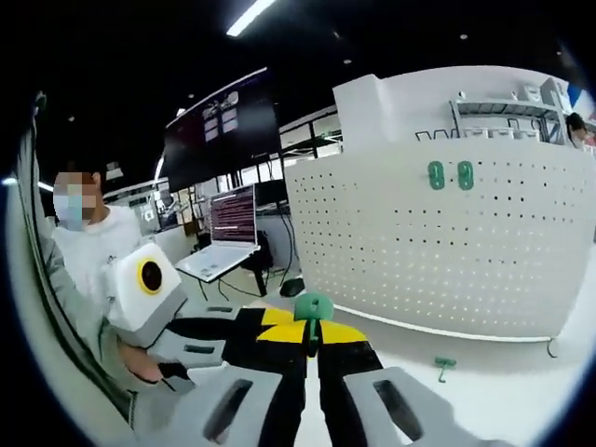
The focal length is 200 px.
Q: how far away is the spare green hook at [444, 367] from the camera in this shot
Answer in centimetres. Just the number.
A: 22.1
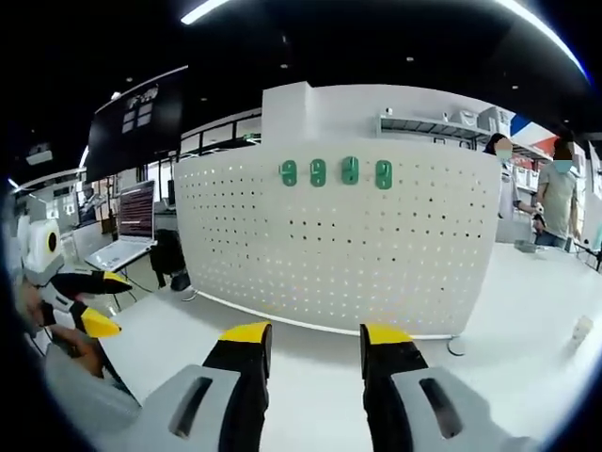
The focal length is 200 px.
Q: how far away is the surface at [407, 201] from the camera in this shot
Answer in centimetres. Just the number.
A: 28.2
